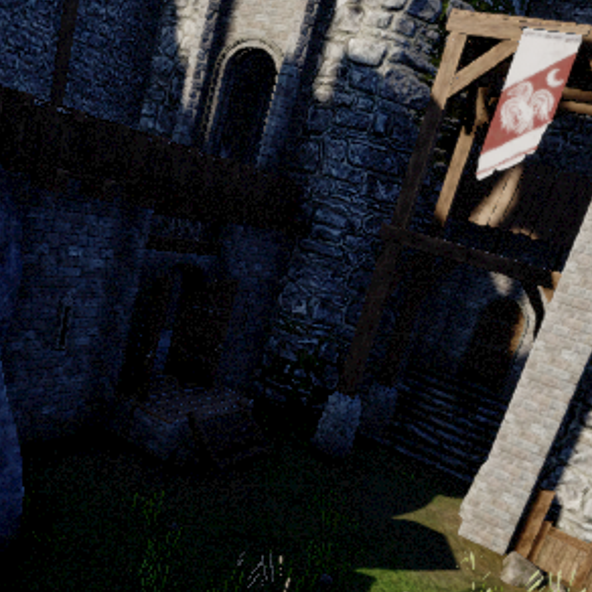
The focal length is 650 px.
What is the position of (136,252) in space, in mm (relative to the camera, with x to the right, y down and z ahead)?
(-3045, -717, 12478)

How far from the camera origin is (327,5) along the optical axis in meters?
17.3

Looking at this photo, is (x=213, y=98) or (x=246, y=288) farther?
(x=213, y=98)

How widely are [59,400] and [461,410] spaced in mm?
11179

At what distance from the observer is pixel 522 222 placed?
17.9m

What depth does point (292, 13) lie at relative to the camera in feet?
58.4

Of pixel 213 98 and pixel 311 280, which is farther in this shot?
pixel 213 98

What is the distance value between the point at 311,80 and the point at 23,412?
1099 centimetres

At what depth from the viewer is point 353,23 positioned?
1705cm

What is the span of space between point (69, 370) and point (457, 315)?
11.7m

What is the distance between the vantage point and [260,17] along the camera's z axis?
1823 centimetres

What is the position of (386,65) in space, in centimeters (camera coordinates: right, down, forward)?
(212, -532, 1683)

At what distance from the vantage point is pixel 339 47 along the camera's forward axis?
17206mm

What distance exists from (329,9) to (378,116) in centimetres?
286

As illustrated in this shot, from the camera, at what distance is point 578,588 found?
11994mm

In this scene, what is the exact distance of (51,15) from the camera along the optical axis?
707 inches

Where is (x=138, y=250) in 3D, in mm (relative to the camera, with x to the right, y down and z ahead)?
(-3006, -755, 12486)

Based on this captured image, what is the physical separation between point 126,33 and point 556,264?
1393 cm

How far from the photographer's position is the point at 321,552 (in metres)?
10.1

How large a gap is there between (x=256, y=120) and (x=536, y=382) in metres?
12.2
